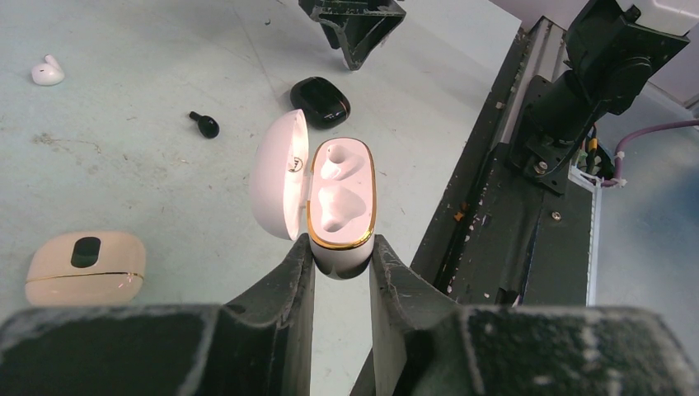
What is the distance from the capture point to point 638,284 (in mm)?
339

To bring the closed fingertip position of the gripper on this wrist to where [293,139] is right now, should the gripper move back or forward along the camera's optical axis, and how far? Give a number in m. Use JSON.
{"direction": "back", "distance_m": 0.033}

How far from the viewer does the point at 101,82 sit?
0.280 m

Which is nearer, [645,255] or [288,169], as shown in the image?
[288,169]

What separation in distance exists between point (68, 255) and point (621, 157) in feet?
1.795

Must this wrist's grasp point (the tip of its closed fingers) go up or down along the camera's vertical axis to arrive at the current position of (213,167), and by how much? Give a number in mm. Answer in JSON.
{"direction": "up", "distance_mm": 41}

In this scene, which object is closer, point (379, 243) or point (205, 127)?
point (379, 243)

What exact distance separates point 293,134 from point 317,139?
20.4 cm

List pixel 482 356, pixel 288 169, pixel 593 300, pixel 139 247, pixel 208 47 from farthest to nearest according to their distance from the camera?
pixel 208 47 > pixel 593 300 > pixel 139 247 > pixel 288 169 > pixel 482 356

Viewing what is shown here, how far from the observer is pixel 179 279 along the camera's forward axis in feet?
0.728

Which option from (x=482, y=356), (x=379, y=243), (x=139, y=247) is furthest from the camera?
(x=139, y=247)

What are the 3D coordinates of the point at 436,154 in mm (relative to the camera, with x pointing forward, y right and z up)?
(353, 84, 44)

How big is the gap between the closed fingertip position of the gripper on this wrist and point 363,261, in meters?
0.032

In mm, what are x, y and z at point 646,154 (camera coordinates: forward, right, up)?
(477, 401, 60)

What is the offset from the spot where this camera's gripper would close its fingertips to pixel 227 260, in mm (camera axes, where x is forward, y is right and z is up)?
(88, -81, -23)

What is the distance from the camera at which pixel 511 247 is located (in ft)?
1.033

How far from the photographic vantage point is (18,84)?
25.8 cm

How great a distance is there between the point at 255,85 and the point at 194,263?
178 mm

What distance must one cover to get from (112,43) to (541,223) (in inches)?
16.61

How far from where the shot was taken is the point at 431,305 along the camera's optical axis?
0.253 ft

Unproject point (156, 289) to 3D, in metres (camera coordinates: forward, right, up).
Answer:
(0.215, -0.120, -0.055)

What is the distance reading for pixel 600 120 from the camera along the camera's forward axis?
492 millimetres

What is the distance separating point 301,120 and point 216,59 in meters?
0.256

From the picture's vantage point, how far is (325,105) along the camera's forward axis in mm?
312

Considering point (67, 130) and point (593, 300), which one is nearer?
point (67, 130)

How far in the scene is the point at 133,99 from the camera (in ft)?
0.921

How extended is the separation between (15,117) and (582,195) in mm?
505
